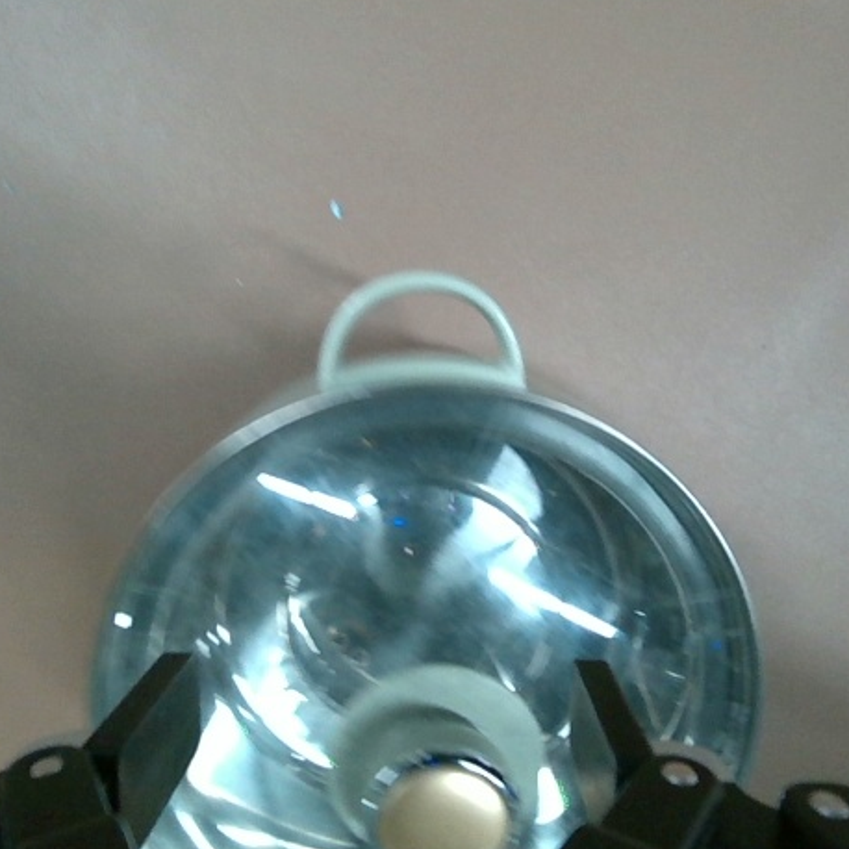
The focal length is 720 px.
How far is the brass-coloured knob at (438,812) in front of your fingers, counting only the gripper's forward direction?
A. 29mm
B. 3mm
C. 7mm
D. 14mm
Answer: A
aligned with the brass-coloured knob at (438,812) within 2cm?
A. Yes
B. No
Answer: B
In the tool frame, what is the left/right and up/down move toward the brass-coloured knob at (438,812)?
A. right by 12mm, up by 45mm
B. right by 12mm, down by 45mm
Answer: B
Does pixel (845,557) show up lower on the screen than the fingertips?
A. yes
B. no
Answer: B
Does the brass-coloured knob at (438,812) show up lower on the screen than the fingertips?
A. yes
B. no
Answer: A
